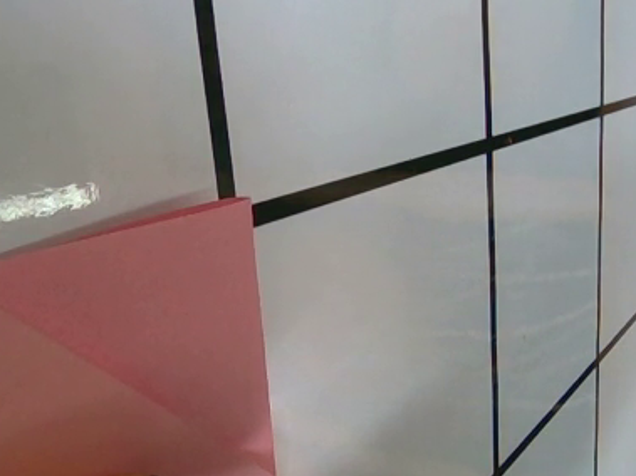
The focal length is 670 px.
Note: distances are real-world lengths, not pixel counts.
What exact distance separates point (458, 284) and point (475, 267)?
1.0cm

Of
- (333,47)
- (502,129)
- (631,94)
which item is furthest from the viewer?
(631,94)

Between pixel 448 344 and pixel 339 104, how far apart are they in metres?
0.075

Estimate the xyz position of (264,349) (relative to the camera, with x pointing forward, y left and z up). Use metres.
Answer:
(0.114, 0.009, -0.019)

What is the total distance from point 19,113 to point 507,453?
0.185m

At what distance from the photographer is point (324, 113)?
0.126m

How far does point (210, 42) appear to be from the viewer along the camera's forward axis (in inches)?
4.02

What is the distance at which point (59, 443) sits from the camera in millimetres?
80

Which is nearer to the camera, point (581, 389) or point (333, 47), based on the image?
point (333, 47)

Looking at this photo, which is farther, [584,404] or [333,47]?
[584,404]

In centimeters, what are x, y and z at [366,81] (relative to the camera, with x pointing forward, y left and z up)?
(13.7, -0.9, 3.1)

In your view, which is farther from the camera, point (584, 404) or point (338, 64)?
point (584, 404)

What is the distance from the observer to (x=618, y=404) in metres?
0.314

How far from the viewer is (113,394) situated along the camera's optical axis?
0.286ft

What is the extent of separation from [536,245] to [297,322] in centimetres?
11.9

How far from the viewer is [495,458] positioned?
0.204 meters

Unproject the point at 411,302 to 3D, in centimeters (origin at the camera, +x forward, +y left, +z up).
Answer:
(15.7, -2.1, -1.5)

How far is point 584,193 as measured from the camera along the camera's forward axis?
0.832ft

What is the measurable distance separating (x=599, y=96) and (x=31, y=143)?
0.231m

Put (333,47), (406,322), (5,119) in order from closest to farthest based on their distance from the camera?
(5,119) → (333,47) → (406,322)

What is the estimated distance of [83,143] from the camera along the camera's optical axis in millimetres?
85

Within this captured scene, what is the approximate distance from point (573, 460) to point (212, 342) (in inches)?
8.36

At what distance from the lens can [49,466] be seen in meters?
0.079
